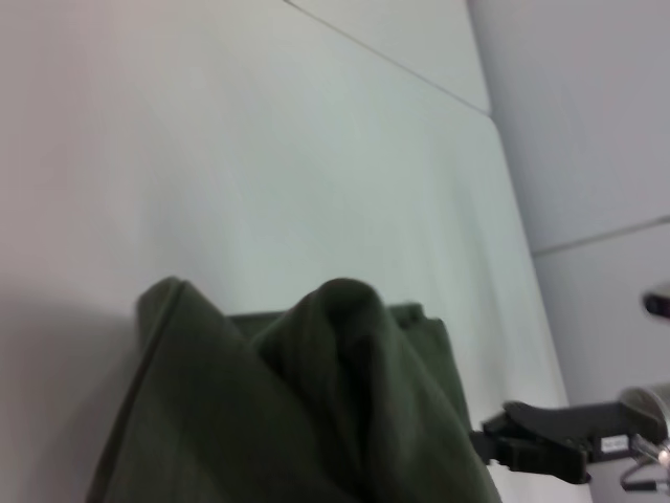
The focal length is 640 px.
Q1. Pixel (512,215) and pixel (262,243): which of them is farther from the lens? Answer in JSON.
A1. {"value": "pixel (512,215)"}

Q2. Next, the distance between the grey wall seen at (586,126) and pixel (617,214). In cm, please. Answer in JSON.
A2. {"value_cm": 12.5}

Q3. How far is pixel (324,235) from me, looking through this camera (cm)? Answer in JSON.
A3. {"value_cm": 48.0}

Q4. the depth at pixel (397,44) (cm)? Answer in JSON.
A4. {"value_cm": 69.7}

Q5. Is the grey wall seen at (586,126) more distant from the camera than 40 centimetres? Answer in JSON.
A5. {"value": true}

Q6. What's the spatial distance between pixel (392,306) and pixel (512,215) (cm)? Answer in JSON.
A6. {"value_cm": 40.7}

